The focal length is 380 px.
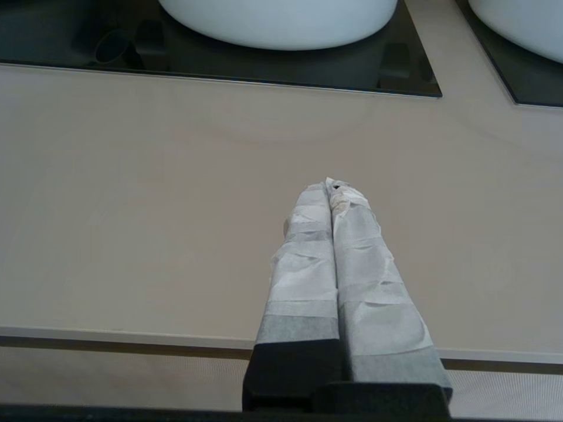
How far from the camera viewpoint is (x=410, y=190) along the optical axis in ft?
1.017

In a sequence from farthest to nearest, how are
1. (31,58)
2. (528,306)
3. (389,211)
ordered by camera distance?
(31,58), (389,211), (528,306)

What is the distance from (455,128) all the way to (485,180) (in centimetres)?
7.0

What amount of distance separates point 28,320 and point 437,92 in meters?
0.408

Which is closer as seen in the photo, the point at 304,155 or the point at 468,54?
the point at 304,155

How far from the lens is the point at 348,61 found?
0.423 meters

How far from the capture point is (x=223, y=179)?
1.019 feet

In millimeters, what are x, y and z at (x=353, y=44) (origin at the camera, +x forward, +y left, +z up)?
(447, -87, 199)

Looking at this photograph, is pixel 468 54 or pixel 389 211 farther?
pixel 468 54

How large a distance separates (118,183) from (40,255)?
0.248 ft

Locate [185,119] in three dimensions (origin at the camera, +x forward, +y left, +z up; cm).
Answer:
(35.4, 8.9, 8.5)

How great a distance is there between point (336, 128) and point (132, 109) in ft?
0.634

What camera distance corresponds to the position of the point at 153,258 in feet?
0.862

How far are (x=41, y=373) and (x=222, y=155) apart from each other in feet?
0.655

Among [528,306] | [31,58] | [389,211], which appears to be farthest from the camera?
[31,58]

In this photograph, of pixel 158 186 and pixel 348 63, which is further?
pixel 348 63

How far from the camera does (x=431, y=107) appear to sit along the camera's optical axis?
0.380 meters

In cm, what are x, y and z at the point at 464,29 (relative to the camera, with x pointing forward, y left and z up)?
(49.3, -24.6, 24.6)

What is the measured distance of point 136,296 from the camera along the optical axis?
0.805ft

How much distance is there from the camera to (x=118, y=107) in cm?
36.1

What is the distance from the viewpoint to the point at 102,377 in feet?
0.794

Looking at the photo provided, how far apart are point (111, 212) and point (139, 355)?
0.111 m

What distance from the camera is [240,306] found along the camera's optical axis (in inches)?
9.57
